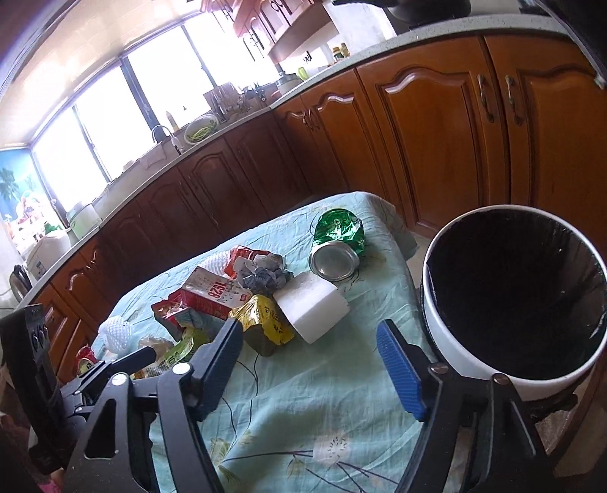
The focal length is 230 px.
What's the as-the-crow-flies distance from the can seen at x=334, y=261 to point x=293, y=431?
Answer:
My estimate is 16.7 cm.
Need depth of point x=310, y=314 from the camera.
Answer:
The depth is 17.9 cm.
What's the depth to point x=153, y=164?
Answer:
Roughly 145.7 cm.
Compute the depth of the can seen at x=334, y=261 in camera coordinates.
Answer:
Looks like 24.3 cm.
Depth of point x=293, y=431 from the viewer?
Answer:
Roughly 14.0 cm.
Which is the more faraway one, point x=486, y=178 or point x=239, y=387?
Answer:
Point x=486, y=178 is more distant.
